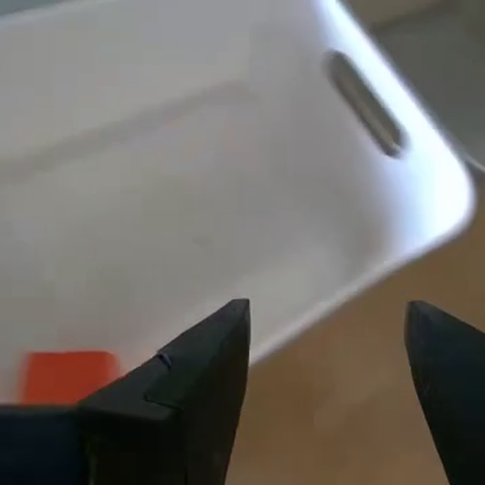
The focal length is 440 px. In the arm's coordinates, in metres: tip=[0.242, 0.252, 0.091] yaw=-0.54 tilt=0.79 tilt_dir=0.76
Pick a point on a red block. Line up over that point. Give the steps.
Red block: at (70, 373)
Spot straight below the gripper: (261, 373)
Gap right in the image ~ -0.074 m
Gap up in the image ~ -0.006 m
Image right, in the arm's axes = (cos(yaw), sin(yaw)) = (cos(-0.54), sin(-0.54)) = (0.858, -0.514)
Image up, in the arm's axes = (-sin(yaw), cos(yaw)) = (0.514, 0.858)
Move = gap right * image right + gap up * image up = -0.074 * (0.858, -0.514) + (-0.006) * (0.514, 0.858) = (-0.067, 0.033) m
Goal = tip + move = (0.242, 0.252) + (-0.067, 0.033) = (0.175, 0.285) m
Distance to move = sqrt((-0.067)**2 + 0.033**2) = 0.075 m
Lined up before the move (within 0.02 m)? 0.075 >= 0.02, so no
